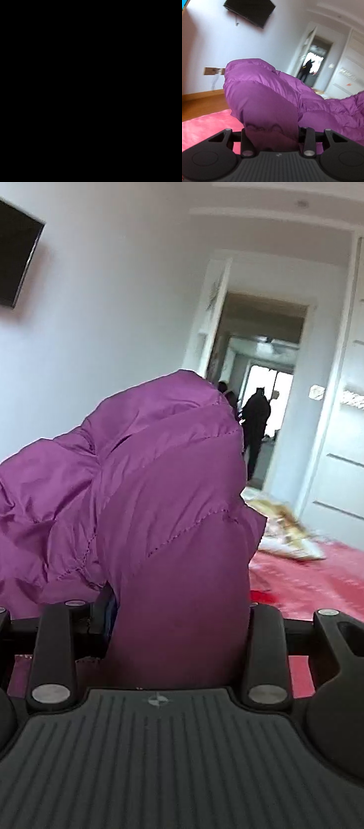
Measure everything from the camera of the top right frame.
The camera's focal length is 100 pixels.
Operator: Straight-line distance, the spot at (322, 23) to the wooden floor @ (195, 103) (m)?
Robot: 3.188 m.
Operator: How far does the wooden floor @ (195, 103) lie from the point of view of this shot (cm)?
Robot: 88.0 cm.
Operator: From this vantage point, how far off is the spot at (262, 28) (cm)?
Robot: 122.1 cm.
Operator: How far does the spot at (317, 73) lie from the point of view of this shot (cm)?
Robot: 271.3 cm.
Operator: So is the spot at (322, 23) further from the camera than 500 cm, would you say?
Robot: Nope.
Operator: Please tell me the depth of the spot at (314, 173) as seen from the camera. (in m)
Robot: 0.038 m.
